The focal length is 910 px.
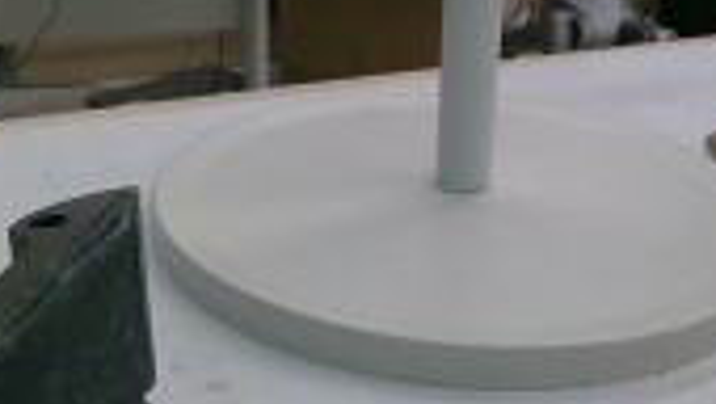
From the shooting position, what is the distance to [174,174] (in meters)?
0.315

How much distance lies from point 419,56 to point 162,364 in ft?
6.860

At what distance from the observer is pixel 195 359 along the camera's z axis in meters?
0.232

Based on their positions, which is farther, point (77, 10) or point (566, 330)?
point (77, 10)

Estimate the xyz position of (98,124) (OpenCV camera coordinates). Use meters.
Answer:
(-0.109, -0.033, 0.389)

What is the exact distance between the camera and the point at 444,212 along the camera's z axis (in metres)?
0.294

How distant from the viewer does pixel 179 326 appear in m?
0.248

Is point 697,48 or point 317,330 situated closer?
point 317,330

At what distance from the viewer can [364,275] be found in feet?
0.827

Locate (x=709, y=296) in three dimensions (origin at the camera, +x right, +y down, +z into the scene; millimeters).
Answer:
(97, 26, 248)

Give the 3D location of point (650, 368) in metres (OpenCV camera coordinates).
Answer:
(0.075, 0.043, 0.231)

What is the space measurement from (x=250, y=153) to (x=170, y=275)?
77mm

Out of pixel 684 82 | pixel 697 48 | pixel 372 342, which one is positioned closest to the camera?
pixel 372 342

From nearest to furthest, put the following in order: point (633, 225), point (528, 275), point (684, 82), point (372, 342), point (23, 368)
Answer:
1. point (23, 368)
2. point (372, 342)
3. point (528, 275)
4. point (633, 225)
5. point (684, 82)

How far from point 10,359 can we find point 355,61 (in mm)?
2310

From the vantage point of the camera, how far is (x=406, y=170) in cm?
32.7

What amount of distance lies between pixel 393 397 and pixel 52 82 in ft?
7.359

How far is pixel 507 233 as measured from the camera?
11.03 inches

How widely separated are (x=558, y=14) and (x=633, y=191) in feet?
7.314

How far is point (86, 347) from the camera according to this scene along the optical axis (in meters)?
0.084

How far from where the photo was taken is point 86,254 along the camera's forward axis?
0.280ft

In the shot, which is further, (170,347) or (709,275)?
(709,275)
